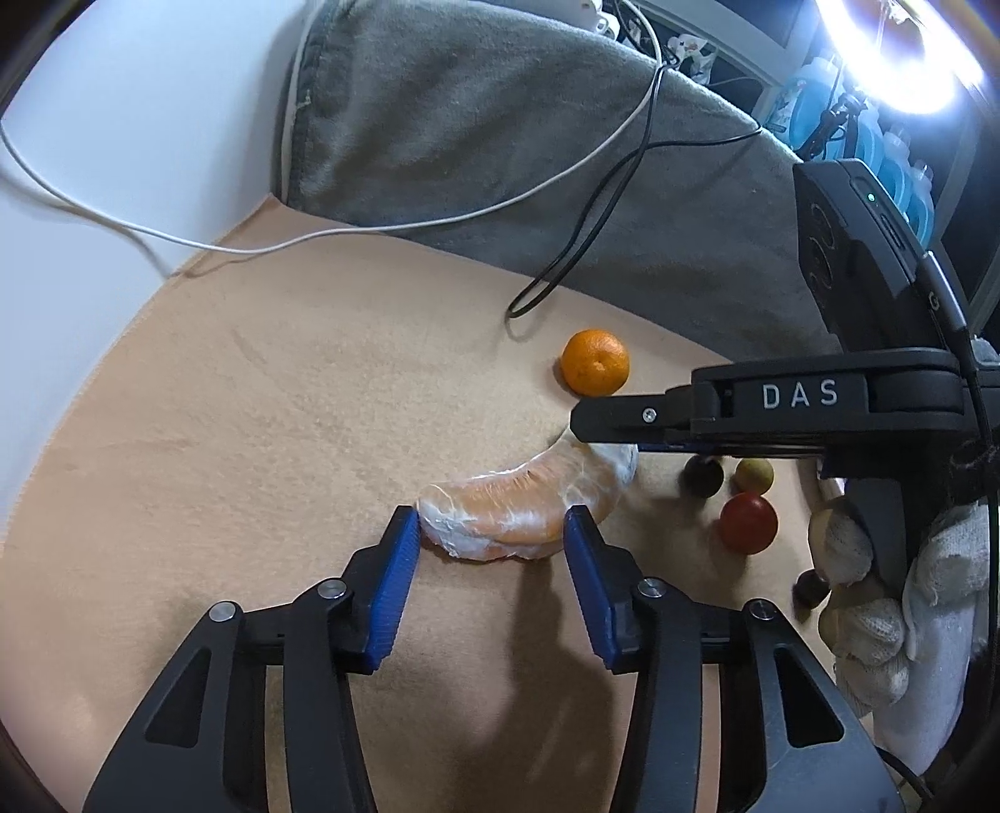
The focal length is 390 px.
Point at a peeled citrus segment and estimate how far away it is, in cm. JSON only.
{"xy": [494, 515], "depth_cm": 11.7}
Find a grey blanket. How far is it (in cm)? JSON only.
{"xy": [432, 108], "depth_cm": 18.5}
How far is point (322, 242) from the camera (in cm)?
22.5
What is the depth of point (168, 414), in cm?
11.7
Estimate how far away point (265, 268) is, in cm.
19.2
